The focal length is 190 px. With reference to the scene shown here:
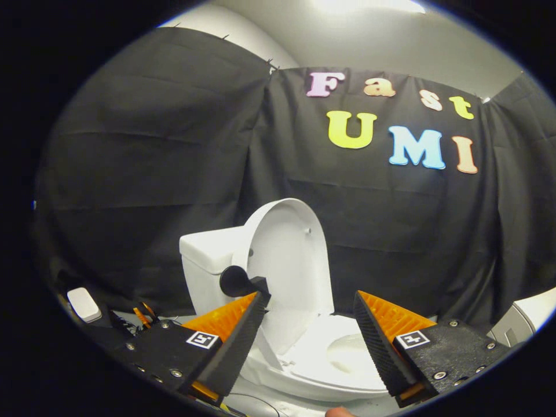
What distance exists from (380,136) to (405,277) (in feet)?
3.217

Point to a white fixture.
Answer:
(528, 318)

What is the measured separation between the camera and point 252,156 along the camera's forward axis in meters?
1.105

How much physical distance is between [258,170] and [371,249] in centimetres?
81.2

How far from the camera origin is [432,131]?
79.5cm

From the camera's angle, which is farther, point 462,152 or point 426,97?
point 426,97

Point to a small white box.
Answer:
[84, 304]

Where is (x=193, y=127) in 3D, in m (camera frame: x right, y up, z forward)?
(-0.481, 0.497, 0.870)

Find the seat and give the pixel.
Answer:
(337, 358)

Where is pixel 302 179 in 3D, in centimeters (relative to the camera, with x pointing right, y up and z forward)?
(13.4, 19.3, 107.1)

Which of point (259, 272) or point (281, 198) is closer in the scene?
point (259, 272)

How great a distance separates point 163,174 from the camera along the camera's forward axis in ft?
2.603

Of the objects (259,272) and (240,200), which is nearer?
(259,272)

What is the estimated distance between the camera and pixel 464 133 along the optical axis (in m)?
0.676

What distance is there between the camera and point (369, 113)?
102.9 centimetres

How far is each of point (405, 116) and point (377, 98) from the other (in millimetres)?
271

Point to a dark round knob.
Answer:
(234,281)

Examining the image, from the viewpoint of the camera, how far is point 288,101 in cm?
116.6

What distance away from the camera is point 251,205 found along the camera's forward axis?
1085 mm

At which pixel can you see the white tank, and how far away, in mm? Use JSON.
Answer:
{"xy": [207, 260], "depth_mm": 231}

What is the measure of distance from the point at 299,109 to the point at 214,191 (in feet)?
2.726

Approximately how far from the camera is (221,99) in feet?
3.139
